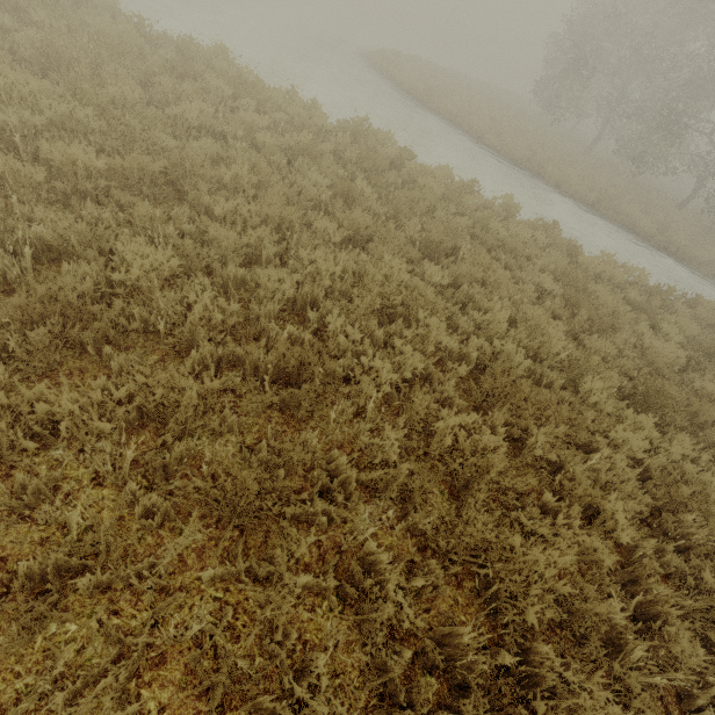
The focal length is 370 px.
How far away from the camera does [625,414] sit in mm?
4990

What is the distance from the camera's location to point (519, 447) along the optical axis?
15.0 feet

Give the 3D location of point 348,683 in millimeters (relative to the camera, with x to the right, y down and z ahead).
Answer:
(-56, 2149, 2462)

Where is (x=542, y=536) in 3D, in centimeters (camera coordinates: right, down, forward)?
(175, 169, 349)

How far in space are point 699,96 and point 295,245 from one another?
2453 centimetres

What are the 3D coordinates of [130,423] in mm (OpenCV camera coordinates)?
(-1875, 541, 3093)

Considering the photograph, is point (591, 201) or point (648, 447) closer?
point (648, 447)

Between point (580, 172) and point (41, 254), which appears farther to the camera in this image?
point (580, 172)

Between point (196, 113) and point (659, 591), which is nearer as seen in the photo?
point (659, 591)

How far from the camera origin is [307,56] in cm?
1729

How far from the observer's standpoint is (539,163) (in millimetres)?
16591

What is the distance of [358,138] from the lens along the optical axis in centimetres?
969

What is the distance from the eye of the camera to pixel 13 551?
2.38 meters

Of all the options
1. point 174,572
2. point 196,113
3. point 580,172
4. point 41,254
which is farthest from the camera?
point 580,172

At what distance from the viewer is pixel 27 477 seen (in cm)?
267

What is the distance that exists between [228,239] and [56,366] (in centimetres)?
231

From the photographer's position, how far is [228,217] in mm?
4999

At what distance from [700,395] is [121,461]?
8.62 meters

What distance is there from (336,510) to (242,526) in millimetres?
746

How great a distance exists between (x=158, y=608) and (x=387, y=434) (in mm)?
2219

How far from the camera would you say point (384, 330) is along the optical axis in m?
4.80

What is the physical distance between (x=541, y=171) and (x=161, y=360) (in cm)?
1871

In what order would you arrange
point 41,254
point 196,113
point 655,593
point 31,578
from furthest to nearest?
point 196,113, point 41,254, point 655,593, point 31,578
